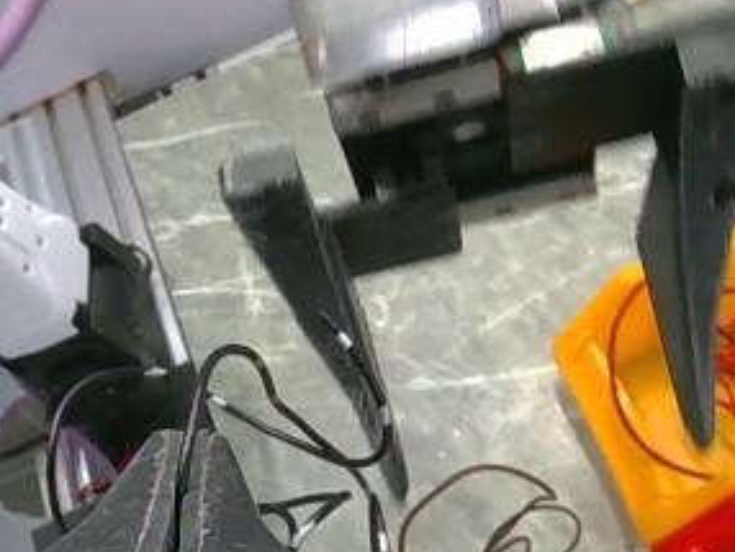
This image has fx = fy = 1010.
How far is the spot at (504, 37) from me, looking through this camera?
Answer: approximately 25.9 centimeters
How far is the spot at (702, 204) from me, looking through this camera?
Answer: approximately 28.1 centimeters
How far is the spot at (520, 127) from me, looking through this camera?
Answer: approximately 28.3 centimeters
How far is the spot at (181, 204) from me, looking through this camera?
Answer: approximately 70.9 centimeters
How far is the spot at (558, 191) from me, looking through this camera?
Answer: approximately 33.7 centimeters
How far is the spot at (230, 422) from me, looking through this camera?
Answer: approximately 61.0 centimeters
